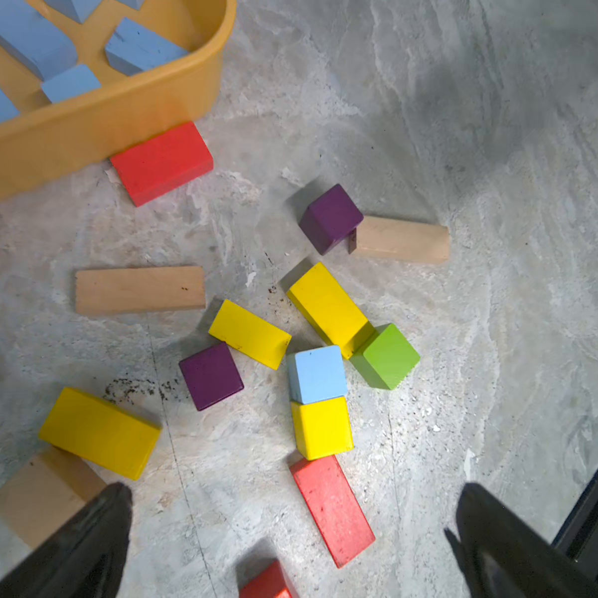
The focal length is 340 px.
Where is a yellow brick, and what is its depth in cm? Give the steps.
Pixel: (87, 426)
Edges: (51, 410), (150, 454)
Apparent size = sqrt((150 - 51)**2 + (454 - 410)**2) = 108 px
Actual size ~ 6.0 cm
Distance = focal length * actual size / apparent size = 340 * 6.0 / 108 = 18.9 cm
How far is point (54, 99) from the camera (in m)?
0.199
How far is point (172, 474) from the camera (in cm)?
21.0
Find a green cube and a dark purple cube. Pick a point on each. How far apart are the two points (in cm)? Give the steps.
Green cube: at (383, 360), depth ~ 21.6 cm
Dark purple cube: at (330, 221), depth ~ 22.3 cm
Gap across the image ~ 9.2 cm
Depth gap = 22.3 - 21.6 = 0.7 cm
Total distance = sqrt(gap across the image**2 + depth gap**2) = sqrt(9.2**2 + 0.7**2) = 9.2 cm
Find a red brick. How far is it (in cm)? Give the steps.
Pixel: (330, 501)
Edges: (313, 517), (355, 497)
Apparent size = sqrt((355 - 313)**2 + (517 - 497)**2) = 47 px
Actual size ~ 2.9 cm
Distance = focal length * actual size / apparent size = 340 * 2.9 / 47 = 21.0 cm
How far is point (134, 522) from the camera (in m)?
0.202
